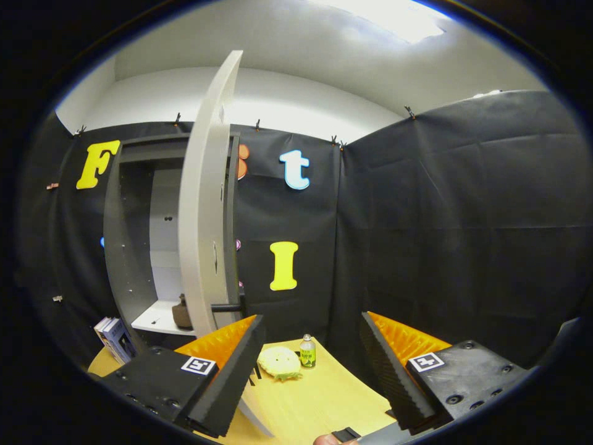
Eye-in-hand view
Input: How far is the point at (272, 269) to the small green-labelled bottle at (307, 351)?
(A) 77 cm
(B) 51 cm
(C) 34 cm
(D) 117 cm
Output: (B)
Input: Range to the small green-labelled bottle at (307, 351)?
(A) 37 cm
(B) 60 cm
Output: (B)
Input: Which one is closer to the lens, the brown shoe at (181, 313) or the point at (283, 168), in this image?
(A) the point at (283, 168)
(B) the brown shoe at (181, 313)
Output: (B)
Input: need distance the brown shoe at (181, 313) to the white shelf at (158, 319)
(A) 10 cm
(B) 15 cm
Output: (B)
Input: Out of the point at (264, 201) and the white shelf at (158, 319), which is closer in?
(A) the point at (264, 201)
(B) the white shelf at (158, 319)
Output: (B)
Input: Which one is closer up, the point at (381, 118) or the point at (312, 368)?
(A) the point at (381, 118)
(B) the point at (312, 368)
Output: (B)
